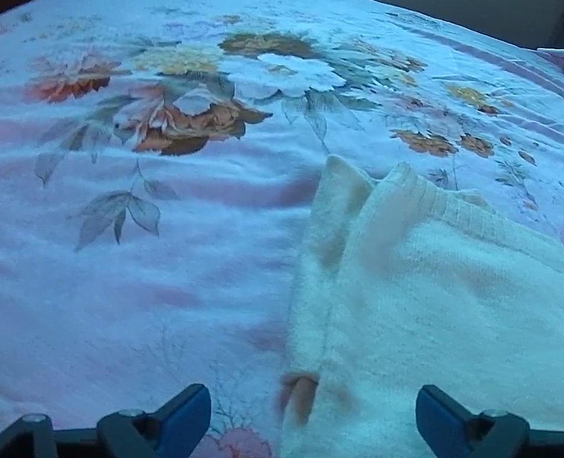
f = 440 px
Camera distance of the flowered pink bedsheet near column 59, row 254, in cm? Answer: 23 cm.
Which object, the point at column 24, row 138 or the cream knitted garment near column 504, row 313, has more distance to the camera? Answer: The point at column 24, row 138.
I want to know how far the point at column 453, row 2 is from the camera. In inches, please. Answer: 59 in.
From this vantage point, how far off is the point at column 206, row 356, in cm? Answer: 19 cm.
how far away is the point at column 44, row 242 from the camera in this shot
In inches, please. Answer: 9 in.
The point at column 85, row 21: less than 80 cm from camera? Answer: Yes.
